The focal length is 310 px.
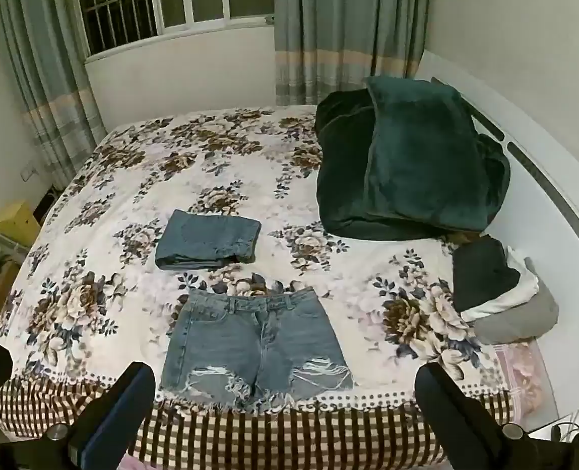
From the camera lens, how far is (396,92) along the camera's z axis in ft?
3.631

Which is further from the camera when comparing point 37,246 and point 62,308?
point 37,246

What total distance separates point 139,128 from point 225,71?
683mm

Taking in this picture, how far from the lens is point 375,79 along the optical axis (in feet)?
3.881

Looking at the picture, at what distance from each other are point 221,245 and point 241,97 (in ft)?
4.715

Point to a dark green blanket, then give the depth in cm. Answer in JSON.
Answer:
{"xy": [408, 165], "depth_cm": 96.7}

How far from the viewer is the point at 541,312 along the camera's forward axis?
68.5cm

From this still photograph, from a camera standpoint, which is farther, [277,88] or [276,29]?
[277,88]

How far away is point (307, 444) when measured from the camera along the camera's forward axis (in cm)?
60.3

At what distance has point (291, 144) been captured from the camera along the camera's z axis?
1466 mm

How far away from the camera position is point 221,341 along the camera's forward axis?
79.2cm

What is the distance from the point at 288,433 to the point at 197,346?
1.116 feet

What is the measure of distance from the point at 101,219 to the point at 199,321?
72.7 centimetres

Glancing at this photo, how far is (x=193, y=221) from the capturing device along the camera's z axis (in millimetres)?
1091

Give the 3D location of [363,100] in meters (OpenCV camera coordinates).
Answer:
(0.309, -0.573, 1.199)

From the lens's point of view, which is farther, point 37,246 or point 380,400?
point 37,246

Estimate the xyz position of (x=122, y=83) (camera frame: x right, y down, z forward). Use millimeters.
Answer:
(-1211, -1172, 1862)

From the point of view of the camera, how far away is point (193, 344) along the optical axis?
78.1cm

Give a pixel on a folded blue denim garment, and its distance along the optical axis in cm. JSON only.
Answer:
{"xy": [209, 241], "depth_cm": 101.7}
